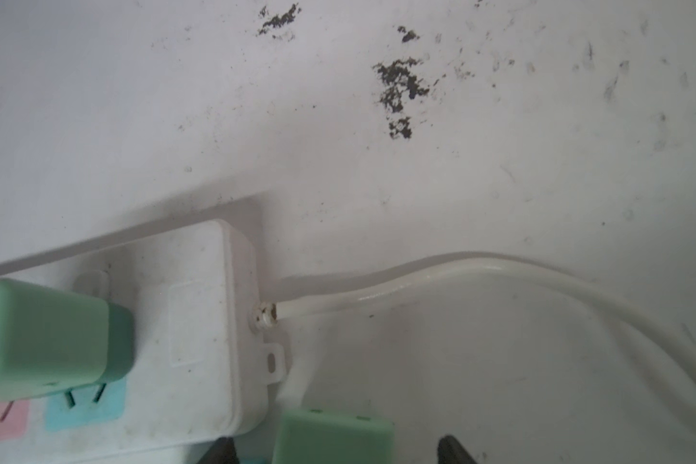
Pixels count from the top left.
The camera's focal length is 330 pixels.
**Suppose someone at the camera is told the teal plug at pixel x=5, y=339 is leftward of the power strip at pixel x=191, y=395. Were they told the truth?
Options: no | yes**
yes

**True or false: from the camera, it is false that the teal plug at pixel x=5, y=339 is right of the power strip at pixel x=191, y=395?
Options: false | true**
true

